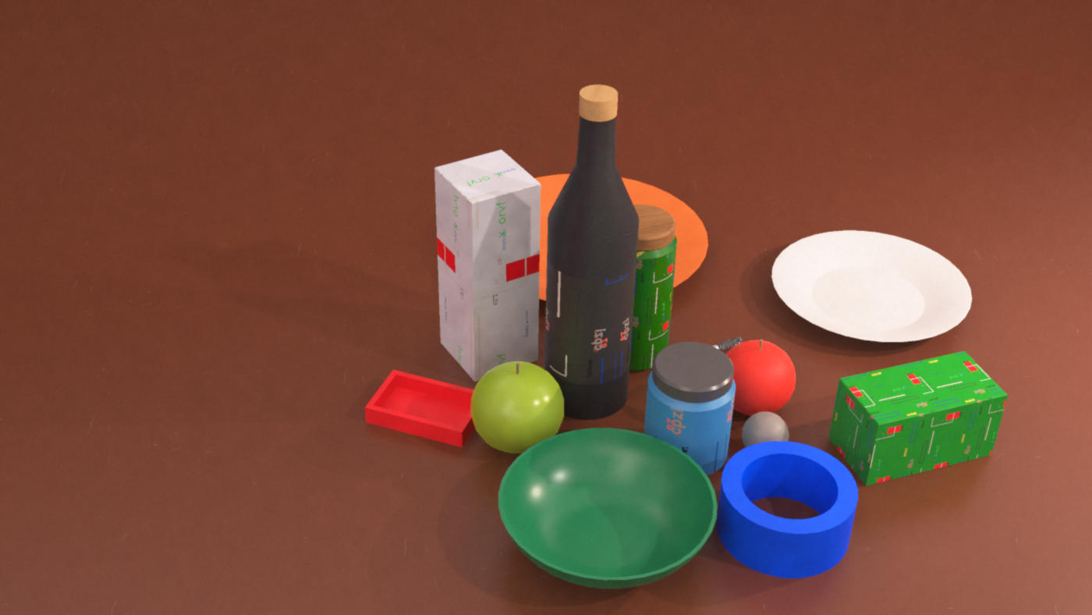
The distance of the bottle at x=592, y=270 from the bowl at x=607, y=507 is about 19.4 cm.
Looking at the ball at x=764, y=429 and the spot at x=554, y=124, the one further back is the spot at x=554, y=124.
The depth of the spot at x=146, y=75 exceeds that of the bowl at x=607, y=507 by 64.0 cm.
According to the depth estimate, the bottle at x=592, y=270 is 112.5 cm from the camera.
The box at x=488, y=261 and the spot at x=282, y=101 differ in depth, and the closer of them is the box at x=488, y=261.
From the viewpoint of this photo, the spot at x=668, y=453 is 112.4 cm away.
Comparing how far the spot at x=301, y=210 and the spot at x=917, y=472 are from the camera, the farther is the spot at x=301, y=210.
